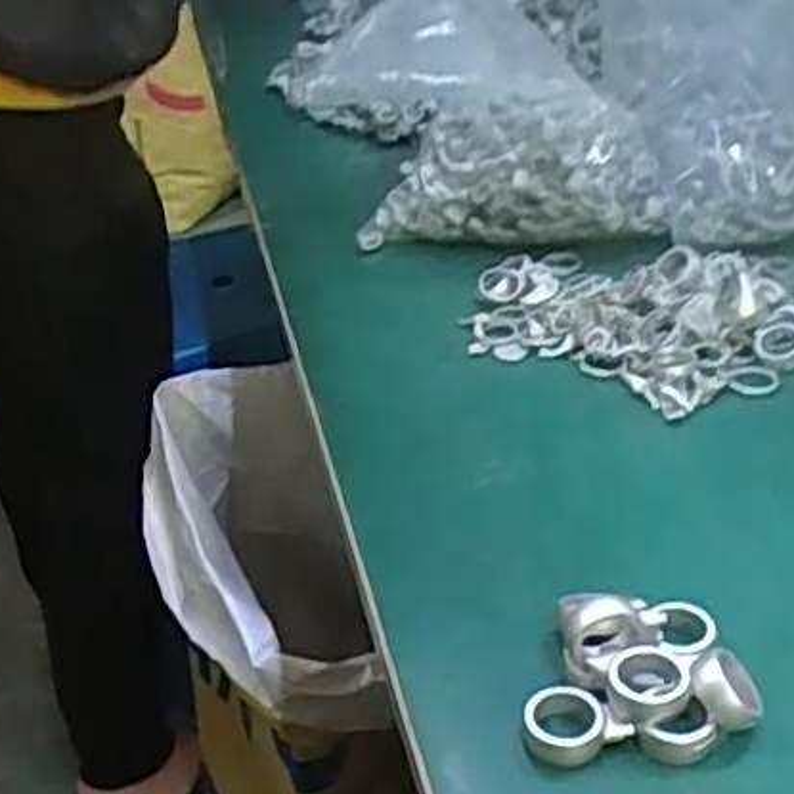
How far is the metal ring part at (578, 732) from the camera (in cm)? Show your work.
Edges: (521, 729), (635, 729)
Actual size: about 3.7 cm
Size in the image = 635 - 521 = 114 px
Focal length: about 1150 px
Depth = focal length * actual size / size in the image = 1150 * 3.7 / 114 = 37.3 cm
